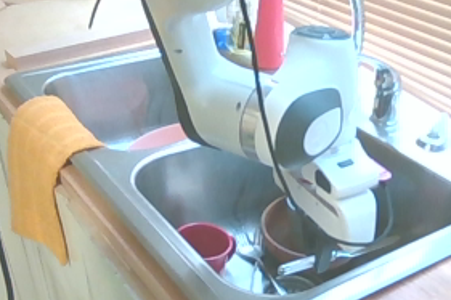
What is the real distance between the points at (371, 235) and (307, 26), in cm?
25.5
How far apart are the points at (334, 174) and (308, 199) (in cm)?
9.6
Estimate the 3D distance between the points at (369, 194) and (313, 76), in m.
0.166
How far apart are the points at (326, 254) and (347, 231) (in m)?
0.128
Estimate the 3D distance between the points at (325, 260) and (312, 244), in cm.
2.9
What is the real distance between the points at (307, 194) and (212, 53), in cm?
23.3
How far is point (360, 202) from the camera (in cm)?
74.6
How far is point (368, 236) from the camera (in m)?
0.768
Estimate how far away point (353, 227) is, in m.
0.751
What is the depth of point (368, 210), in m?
0.751
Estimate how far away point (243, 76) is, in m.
0.683
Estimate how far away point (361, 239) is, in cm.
76.6
